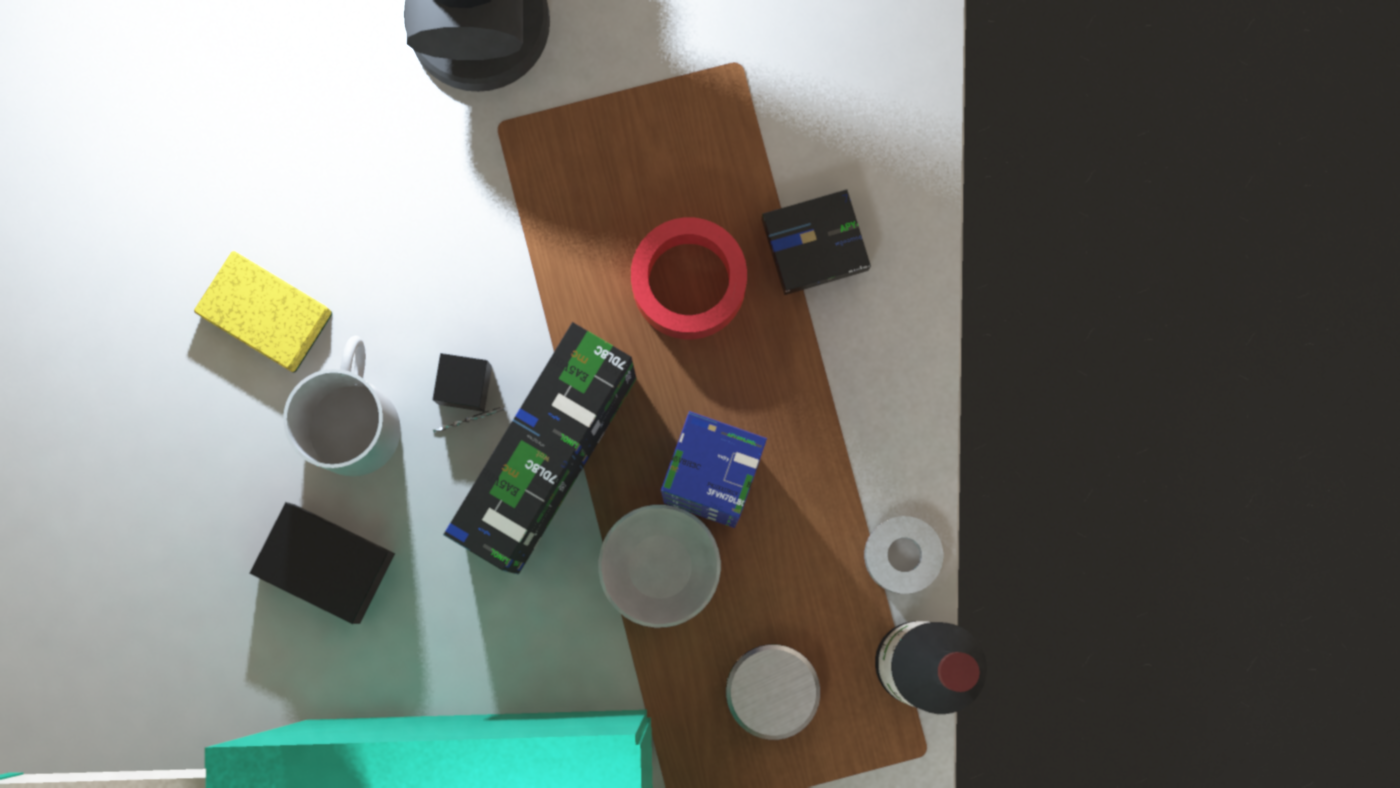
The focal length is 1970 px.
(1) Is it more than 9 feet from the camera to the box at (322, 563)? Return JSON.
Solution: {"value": false}
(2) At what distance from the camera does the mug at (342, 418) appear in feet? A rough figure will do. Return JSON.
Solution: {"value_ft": 6}
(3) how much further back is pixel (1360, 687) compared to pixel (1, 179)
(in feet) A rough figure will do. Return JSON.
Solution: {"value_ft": 2}
